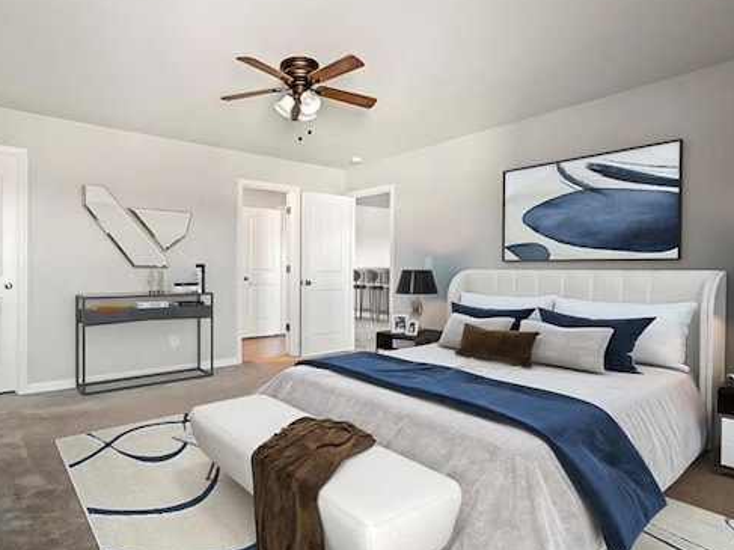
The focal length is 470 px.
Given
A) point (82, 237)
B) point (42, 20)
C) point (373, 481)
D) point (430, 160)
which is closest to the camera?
point (373, 481)

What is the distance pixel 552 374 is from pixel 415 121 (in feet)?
8.62

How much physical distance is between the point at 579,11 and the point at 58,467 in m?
3.88

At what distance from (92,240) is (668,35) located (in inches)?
190

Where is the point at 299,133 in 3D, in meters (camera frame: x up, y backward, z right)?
(1.46, -4.77, -0.71)

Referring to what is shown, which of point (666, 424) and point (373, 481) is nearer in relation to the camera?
point (373, 481)

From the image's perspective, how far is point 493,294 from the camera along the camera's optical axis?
4.41 meters

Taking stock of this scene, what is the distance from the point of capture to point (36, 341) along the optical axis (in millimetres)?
4074

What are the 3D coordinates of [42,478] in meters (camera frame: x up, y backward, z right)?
(-1.12, -2.44, -1.79)

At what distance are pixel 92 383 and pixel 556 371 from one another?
4.11m

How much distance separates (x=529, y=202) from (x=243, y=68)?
8.88 feet

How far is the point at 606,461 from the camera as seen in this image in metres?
1.99

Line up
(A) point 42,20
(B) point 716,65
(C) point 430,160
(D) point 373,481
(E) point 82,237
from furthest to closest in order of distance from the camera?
(C) point 430,160 > (E) point 82,237 > (B) point 716,65 > (A) point 42,20 > (D) point 373,481

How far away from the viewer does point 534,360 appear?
3102 mm

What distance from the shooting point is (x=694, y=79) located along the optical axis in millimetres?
3463

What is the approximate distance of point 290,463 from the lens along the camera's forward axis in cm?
175

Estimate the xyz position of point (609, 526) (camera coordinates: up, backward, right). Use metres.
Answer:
(-0.89, -1.74, 0.85)

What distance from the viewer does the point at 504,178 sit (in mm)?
4549

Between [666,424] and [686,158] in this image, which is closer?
[666,424]

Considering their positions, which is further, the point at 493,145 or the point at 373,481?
the point at 493,145

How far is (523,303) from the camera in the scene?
385 centimetres

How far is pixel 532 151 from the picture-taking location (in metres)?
4.38

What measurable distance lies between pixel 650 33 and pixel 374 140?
2677mm
